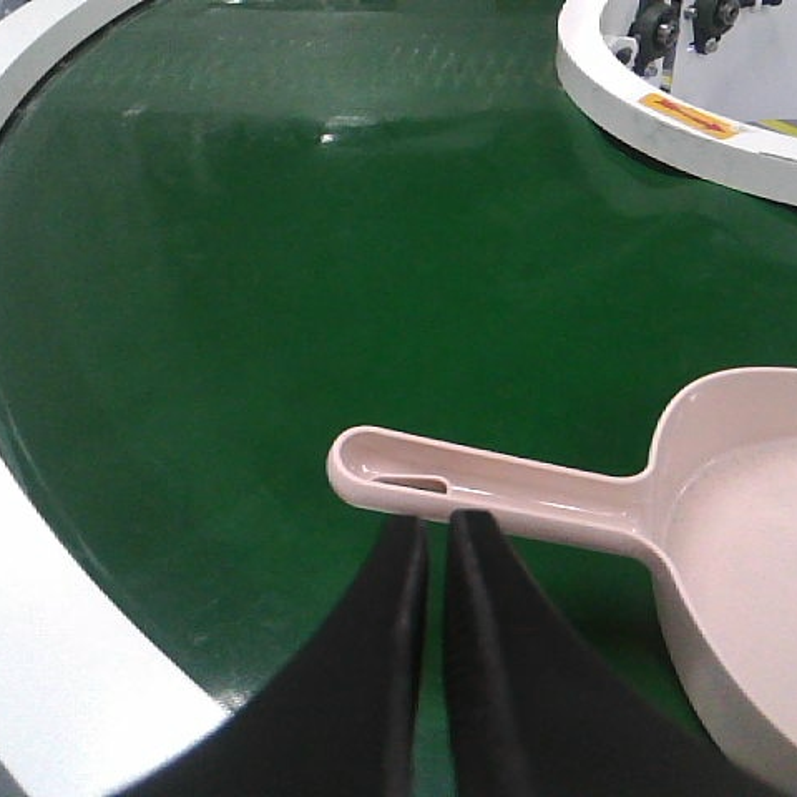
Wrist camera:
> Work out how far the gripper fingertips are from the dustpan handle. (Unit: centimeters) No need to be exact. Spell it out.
Eighteen centimetres
